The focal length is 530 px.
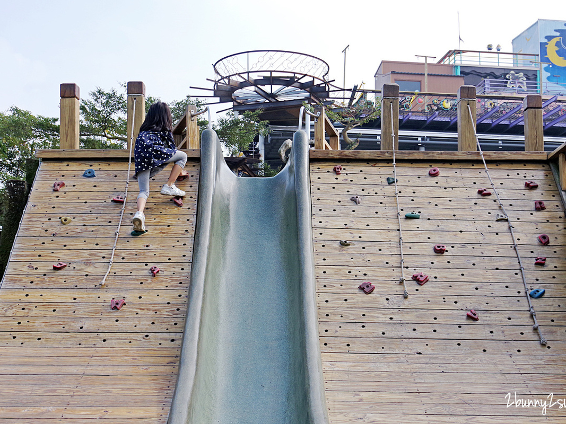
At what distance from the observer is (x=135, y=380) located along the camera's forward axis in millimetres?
3626

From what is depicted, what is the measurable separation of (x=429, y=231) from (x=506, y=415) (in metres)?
2.01

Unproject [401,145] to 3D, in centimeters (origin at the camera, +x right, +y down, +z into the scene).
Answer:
(463, -259, 2049)

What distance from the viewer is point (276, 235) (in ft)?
17.1

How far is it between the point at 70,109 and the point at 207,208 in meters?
2.32

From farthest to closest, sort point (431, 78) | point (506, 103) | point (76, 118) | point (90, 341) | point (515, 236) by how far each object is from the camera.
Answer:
point (431, 78)
point (506, 103)
point (76, 118)
point (515, 236)
point (90, 341)

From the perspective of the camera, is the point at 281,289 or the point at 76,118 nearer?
the point at 281,289

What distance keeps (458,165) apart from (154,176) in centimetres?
333

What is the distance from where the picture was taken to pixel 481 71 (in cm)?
2395

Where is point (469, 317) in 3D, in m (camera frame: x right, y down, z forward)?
(1.48, 0.84, 4.16)

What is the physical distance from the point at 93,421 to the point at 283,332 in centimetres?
149

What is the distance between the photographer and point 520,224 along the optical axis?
4985 mm

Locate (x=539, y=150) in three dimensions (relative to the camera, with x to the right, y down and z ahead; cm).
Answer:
(291, -70, 595)

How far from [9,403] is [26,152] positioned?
10105 millimetres

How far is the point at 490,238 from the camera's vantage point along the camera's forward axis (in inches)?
192

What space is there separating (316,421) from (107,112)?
11.1 meters

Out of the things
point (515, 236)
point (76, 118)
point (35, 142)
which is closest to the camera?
point (515, 236)

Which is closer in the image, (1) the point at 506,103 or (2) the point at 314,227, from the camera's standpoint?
(2) the point at 314,227

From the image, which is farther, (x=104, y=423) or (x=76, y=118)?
(x=76, y=118)

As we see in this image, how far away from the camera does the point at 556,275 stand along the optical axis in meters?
4.51

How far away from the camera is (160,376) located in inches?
145

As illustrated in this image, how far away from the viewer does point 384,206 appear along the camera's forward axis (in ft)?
17.3

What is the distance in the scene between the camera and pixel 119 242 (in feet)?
16.2
